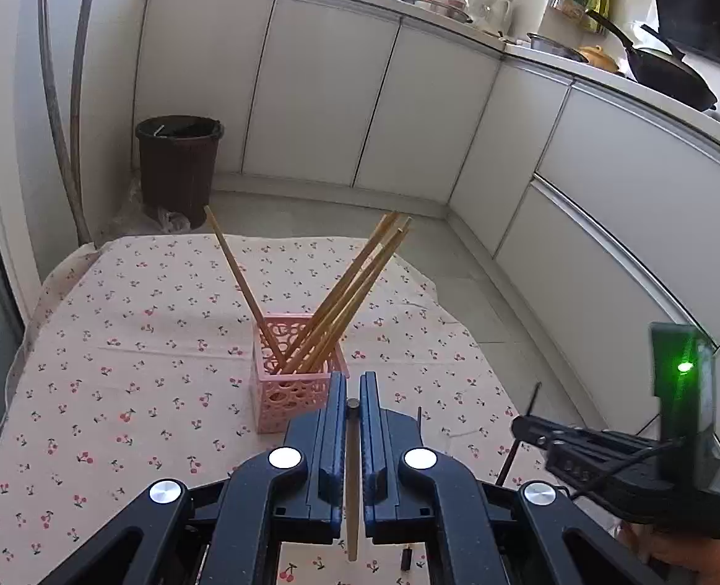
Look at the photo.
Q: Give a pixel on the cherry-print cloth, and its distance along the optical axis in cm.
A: (121,382), 34.2 centimetres
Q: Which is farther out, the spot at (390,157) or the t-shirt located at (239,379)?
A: I can't see the t-shirt here.
